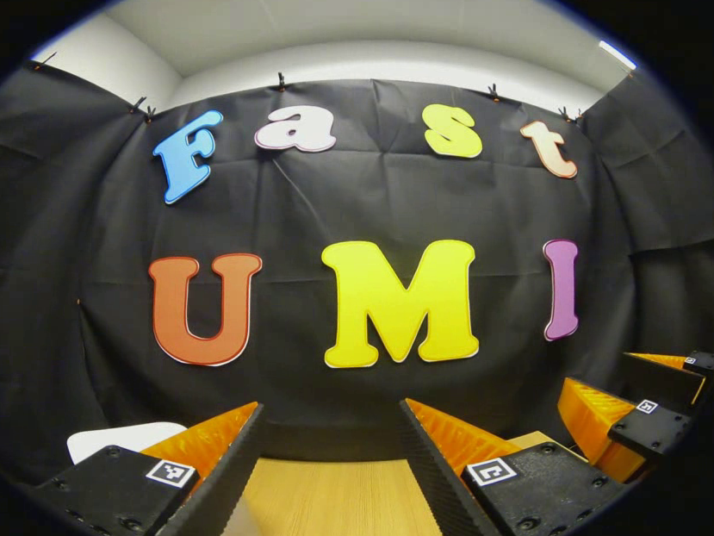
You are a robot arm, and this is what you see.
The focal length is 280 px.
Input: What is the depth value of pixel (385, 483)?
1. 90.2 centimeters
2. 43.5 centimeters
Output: 2
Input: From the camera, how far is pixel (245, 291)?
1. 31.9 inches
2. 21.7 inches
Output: 2
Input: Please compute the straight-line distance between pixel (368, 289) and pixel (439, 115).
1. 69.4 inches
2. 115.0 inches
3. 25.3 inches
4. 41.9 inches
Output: 3
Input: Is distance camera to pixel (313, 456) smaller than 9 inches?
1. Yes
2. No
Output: 2
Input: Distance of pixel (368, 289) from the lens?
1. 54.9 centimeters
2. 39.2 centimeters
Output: 1
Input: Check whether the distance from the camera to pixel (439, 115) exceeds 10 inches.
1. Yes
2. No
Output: 1
